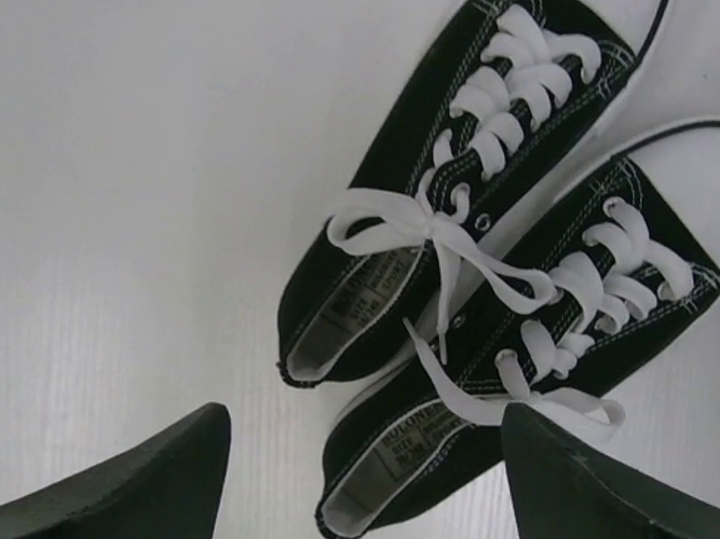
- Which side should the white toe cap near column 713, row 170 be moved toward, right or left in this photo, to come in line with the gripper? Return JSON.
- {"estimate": "left"}
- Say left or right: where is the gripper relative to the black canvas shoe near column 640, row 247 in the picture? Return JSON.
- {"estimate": "left"}
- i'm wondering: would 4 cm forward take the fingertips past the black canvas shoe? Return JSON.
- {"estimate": false}
